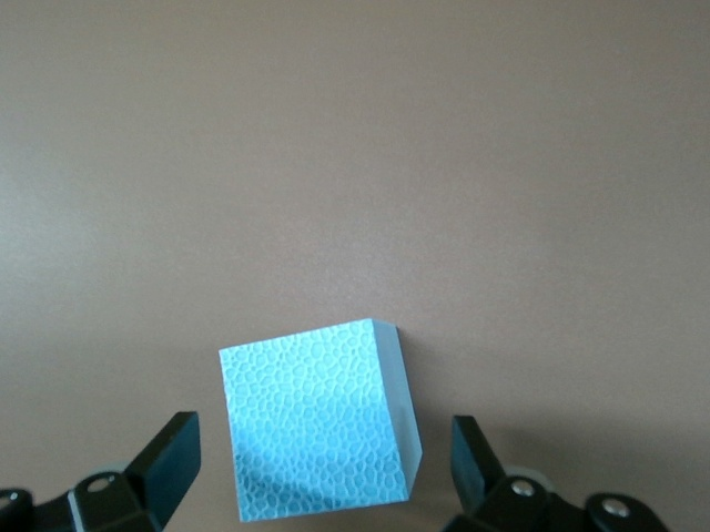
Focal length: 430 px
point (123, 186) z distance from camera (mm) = 260
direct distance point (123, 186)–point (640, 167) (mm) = 281
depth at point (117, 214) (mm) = 257
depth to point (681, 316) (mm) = 184
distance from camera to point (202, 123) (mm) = 255
